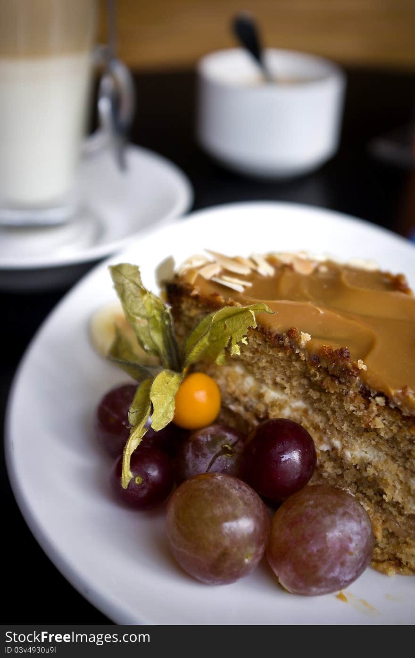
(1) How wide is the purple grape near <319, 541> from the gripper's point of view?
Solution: roughly 2.6 centimetres
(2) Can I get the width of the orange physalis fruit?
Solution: roughly 1.6 centimetres
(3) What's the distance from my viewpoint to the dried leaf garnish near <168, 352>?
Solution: roughly 31.0 centimetres
